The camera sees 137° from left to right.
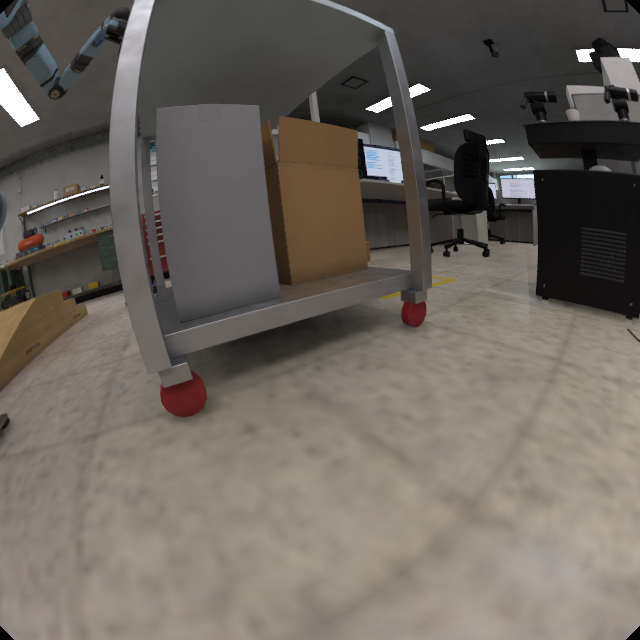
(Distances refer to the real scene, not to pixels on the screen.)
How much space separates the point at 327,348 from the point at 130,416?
0.44 m

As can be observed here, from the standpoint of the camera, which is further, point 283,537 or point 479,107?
point 479,107

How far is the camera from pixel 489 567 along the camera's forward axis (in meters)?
0.12

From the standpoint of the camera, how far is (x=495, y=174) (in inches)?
313.24

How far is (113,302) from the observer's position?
79.99 inches

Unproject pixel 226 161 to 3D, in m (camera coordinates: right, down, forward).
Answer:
(-0.167, -0.284, 0.399)

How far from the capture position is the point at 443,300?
0.87 metres

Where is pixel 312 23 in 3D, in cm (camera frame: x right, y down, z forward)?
(-1.9, -74.2, 36.7)

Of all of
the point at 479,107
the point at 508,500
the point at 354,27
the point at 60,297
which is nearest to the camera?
the point at 508,500

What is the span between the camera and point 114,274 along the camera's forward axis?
309.1 cm

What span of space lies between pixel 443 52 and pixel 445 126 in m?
2.92

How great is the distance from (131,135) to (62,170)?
4533mm

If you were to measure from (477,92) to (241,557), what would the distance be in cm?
526.6

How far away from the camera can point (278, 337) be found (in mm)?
707

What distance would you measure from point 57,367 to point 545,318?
5.325ft

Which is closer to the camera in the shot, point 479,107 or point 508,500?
point 508,500

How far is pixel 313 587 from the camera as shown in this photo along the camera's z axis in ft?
0.46

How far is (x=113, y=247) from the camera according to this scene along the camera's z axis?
97.94 inches

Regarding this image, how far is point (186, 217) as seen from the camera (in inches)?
15.31

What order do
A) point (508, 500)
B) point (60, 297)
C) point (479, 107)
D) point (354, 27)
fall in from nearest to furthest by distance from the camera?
point (508, 500)
point (354, 27)
point (60, 297)
point (479, 107)

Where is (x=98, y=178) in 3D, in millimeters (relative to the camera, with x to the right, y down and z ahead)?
(-3278, -2094, 2579)

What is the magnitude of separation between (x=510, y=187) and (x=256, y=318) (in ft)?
18.19
